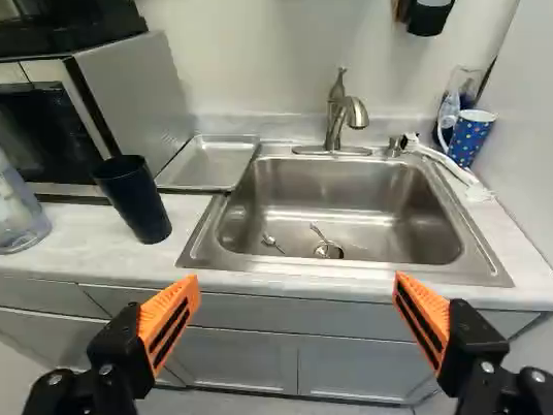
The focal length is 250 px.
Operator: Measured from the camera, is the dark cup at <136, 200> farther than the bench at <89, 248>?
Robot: nope
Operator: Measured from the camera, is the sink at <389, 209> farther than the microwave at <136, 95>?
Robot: yep
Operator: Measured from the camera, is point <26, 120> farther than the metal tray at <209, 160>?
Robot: nope
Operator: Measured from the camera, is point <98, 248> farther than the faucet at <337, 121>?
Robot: nope
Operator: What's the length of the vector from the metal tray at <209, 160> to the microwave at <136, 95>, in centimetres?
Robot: Best guess: 24.0 cm.
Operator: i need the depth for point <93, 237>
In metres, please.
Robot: Point <93, 237> sits about 0.529 m away.
